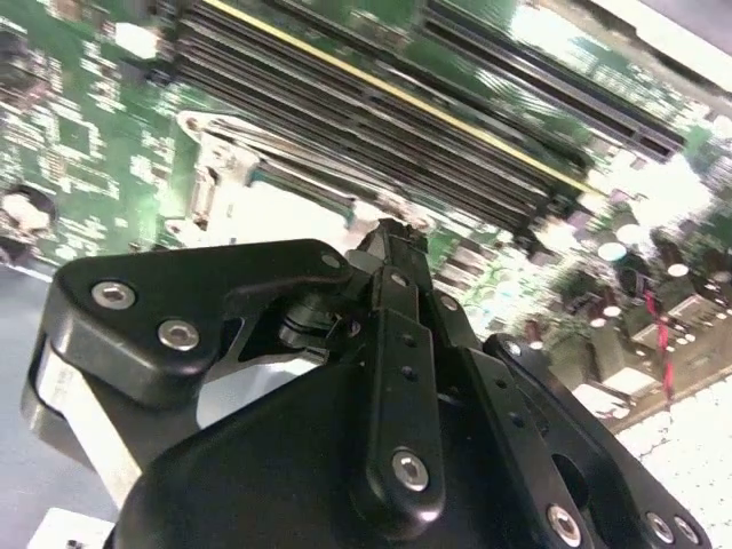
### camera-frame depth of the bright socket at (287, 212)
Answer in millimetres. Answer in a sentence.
Along the camera's viewing axis, the bright socket at (287, 212) is 179 mm out.

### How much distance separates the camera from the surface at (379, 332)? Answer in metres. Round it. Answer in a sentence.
The depth of the surface at (379, 332) is 0.09 m.

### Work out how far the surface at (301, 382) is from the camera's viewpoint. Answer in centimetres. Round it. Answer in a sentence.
The z-distance from the camera to the surface at (301, 382) is 8 cm.

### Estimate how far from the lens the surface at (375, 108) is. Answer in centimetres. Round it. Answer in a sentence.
In this image, the depth of the surface at (375, 108) is roughly 15 cm.

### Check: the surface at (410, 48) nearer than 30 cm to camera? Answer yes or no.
Yes

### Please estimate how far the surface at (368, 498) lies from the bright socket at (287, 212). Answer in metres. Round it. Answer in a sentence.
The surface at (368, 498) and the bright socket at (287, 212) are 0.13 m apart.

